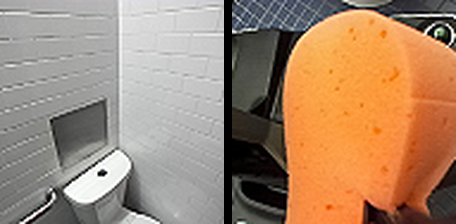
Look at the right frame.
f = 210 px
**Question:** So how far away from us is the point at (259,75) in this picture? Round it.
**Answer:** Approximately 52cm.

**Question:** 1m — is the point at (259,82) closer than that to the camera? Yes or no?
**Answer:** Yes.

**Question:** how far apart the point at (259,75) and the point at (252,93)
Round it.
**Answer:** Approximately 5cm.

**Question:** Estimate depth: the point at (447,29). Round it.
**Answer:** Approximately 38cm.

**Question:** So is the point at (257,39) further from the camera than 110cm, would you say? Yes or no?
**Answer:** No.

